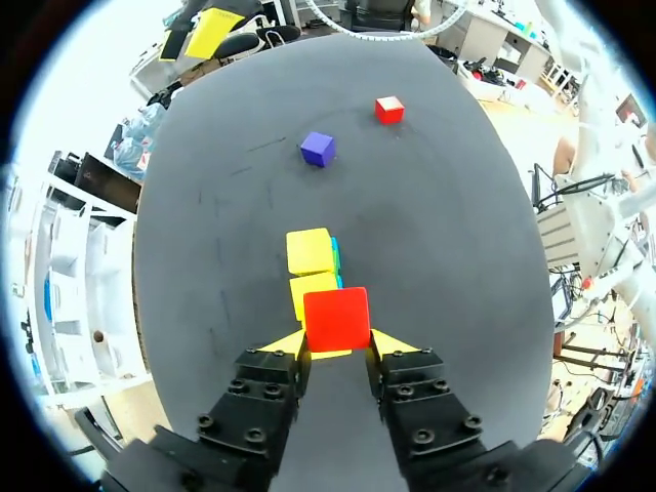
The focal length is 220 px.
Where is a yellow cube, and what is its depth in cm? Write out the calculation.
Location: (309, 246)
Edge pixels: (287, 254), (331, 249)
Size in the image = sqrt((331 - 287)^2 + (254 - 249)^2) = 44 px
True size: about 3.3 cm
Distance = focal length * true size / size in the image = 220 * 3.3 / 44 = 16.5 cm
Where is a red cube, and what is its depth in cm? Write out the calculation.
Location: (335, 313)
Edge pixels: (306, 322), (368, 317)
Size in the image = sqrt((368 - 306)^2 + (322 - 317)^2) = 62 px
True size: about 3.1 cm
Distance = focal length * true size / size in the image = 220 * 3.1 / 62 = 11.0 cm
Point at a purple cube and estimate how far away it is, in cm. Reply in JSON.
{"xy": [318, 149], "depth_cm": 23.4}
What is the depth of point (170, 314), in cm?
24.0
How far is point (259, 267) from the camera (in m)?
0.244
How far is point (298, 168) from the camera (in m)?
0.265
